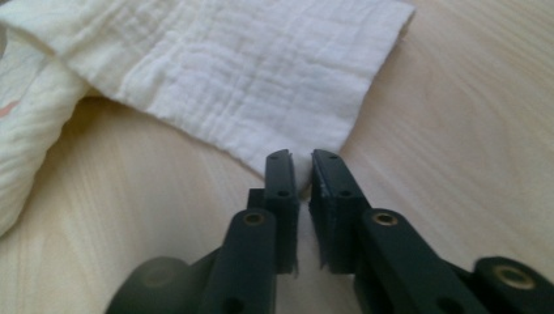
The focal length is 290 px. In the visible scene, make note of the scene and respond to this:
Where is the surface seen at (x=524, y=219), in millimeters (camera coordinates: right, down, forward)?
(87, 22, 99)

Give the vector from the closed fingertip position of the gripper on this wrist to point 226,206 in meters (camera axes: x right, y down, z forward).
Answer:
(-0.029, 0.013, 0.002)

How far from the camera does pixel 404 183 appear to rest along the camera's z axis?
0.110 meters

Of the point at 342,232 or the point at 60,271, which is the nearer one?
the point at 342,232

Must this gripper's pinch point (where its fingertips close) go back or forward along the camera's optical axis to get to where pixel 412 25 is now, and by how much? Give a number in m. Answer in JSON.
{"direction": "forward", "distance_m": 0.035}

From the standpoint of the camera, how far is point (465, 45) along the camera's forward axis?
138 mm

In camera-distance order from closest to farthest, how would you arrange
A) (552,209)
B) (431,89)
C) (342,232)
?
(342,232)
(552,209)
(431,89)

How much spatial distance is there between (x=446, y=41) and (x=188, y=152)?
0.446ft

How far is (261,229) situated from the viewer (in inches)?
2.54

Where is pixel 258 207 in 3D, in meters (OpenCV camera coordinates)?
(-0.005, 0.014, 0.079)

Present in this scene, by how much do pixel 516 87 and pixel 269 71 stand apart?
0.108 m

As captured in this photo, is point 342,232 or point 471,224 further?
point 471,224

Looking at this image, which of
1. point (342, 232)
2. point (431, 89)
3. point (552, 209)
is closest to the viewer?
point (342, 232)

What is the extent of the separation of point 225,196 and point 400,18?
10.2 centimetres

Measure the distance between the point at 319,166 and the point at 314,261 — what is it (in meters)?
0.037

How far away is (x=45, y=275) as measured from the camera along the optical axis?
0.112 m

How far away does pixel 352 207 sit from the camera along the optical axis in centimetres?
7.3

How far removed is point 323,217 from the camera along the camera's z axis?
79 mm

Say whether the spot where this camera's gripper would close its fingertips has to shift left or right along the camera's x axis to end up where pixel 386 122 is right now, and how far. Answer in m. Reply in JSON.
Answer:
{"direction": "right", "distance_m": 0.039}

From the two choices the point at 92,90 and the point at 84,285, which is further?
the point at 92,90

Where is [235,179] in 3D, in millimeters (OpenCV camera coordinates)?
(-17, 10, 117)

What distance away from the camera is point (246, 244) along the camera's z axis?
0.198 feet

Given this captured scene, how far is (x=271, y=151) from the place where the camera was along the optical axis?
0.100 meters

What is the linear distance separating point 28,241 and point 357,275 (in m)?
0.135

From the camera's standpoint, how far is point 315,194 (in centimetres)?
8.6

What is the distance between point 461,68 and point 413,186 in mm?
66

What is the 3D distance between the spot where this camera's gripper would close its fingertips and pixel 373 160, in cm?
3.1
